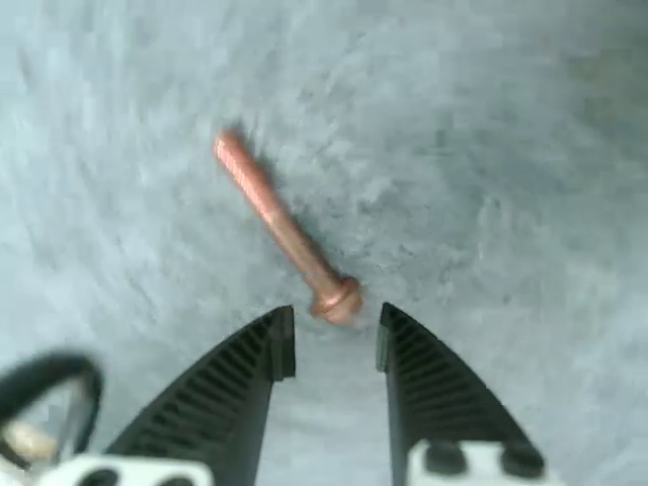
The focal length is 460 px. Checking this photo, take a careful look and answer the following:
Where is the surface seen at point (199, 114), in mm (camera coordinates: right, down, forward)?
(-39, -41, 144)

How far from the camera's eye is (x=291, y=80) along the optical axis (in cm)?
13.7

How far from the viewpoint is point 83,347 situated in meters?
0.20

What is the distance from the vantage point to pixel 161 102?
143mm

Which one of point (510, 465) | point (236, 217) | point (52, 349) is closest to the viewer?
point (510, 465)

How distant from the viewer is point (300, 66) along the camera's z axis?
135 millimetres

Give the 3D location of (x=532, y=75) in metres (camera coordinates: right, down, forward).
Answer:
(0.060, -0.048, 0.131)

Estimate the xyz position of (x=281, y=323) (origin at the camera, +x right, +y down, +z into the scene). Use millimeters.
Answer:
(-11, 21, 121)

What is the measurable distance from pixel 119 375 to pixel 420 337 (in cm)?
14.7

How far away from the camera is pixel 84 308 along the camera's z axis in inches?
7.35

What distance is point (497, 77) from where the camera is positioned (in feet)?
0.43

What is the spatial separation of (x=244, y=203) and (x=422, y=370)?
85mm

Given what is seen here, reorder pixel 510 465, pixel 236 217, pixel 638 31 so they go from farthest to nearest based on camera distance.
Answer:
pixel 236 217
pixel 638 31
pixel 510 465

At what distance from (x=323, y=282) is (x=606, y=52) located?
111 millimetres

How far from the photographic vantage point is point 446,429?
8.5cm

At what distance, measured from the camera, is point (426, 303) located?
0.569 feet

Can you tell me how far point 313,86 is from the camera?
137 millimetres

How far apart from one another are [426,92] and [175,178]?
0.09 metres

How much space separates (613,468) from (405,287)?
0.14 metres

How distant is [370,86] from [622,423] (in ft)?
0.59

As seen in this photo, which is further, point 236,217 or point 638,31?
point 236,217

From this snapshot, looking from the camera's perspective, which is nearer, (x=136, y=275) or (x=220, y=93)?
(x=220, y=93)
